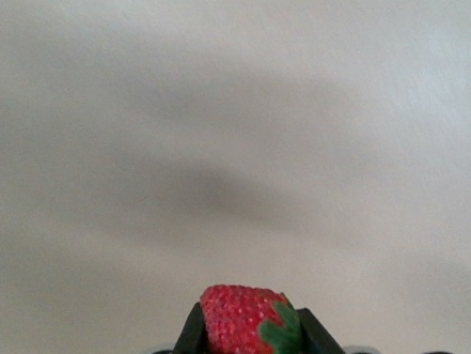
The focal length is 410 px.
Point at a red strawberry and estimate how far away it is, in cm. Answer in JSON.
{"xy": [251, 321], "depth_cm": 12.8}
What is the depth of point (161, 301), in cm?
32.1
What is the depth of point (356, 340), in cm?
30.7
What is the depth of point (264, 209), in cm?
29.4
